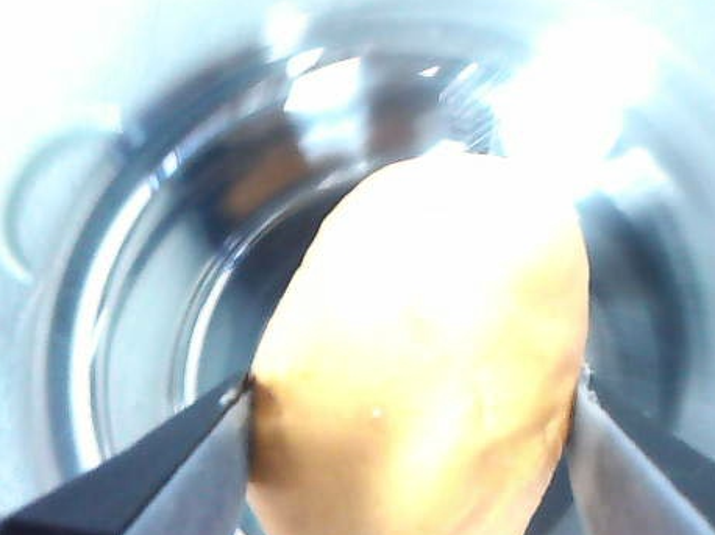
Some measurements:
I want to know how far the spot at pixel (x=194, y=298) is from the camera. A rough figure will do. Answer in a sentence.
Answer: The camera is 31 centimetres from the spot at pixel (x=194, y=298).
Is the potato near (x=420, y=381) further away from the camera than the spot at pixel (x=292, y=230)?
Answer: no
